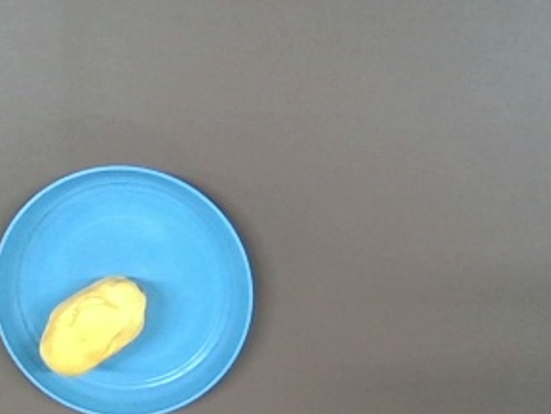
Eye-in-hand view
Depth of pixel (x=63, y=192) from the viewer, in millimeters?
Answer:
Its depth is about 552 millimeters.
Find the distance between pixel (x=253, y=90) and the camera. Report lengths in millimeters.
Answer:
About 562 millimeters.
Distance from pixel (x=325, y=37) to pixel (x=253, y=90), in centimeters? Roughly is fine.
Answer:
That's roughly 7 centimeters.
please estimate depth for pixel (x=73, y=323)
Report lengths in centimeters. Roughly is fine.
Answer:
I'd estimate 52 centimeters.
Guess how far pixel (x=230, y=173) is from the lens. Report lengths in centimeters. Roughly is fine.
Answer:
Maybe 57 centimeters.
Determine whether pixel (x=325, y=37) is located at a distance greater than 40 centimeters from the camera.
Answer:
yes
